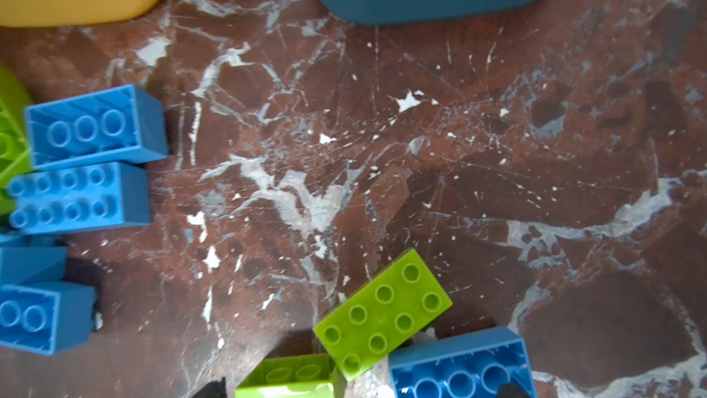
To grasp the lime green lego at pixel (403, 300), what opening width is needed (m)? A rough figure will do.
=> 0.03m
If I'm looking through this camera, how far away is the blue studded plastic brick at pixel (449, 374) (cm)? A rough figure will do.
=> 13cm
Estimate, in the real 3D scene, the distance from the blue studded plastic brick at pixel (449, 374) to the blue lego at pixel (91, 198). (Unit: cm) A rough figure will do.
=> 21cm
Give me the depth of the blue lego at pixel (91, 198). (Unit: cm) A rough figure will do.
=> 15cm
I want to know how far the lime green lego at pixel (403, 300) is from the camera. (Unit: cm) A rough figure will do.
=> 14cm
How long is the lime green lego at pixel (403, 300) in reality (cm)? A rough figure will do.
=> 6cm
